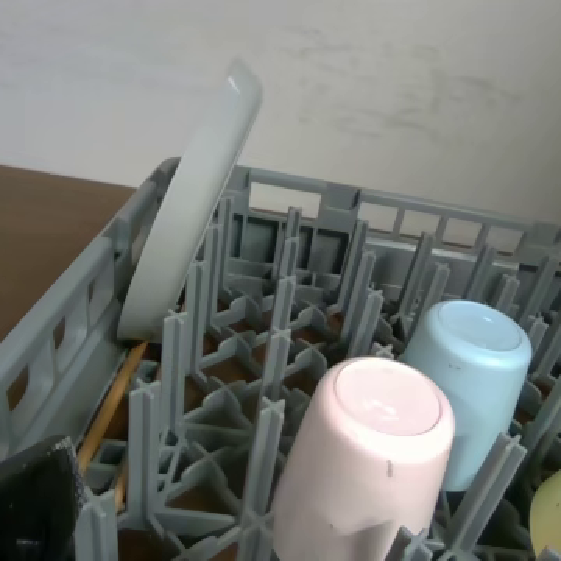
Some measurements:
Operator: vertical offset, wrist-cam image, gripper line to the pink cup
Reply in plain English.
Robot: Move 7.4 cm down.
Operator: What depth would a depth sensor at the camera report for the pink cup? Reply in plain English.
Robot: It's 18.6 cm away.
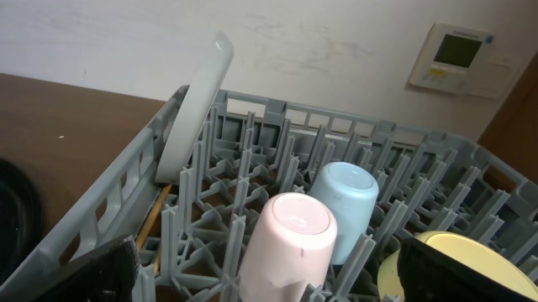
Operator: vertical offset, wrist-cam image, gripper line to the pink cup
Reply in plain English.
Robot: Move 7.4 cm down.
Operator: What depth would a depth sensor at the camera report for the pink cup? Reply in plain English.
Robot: It's 18.6 cm away.
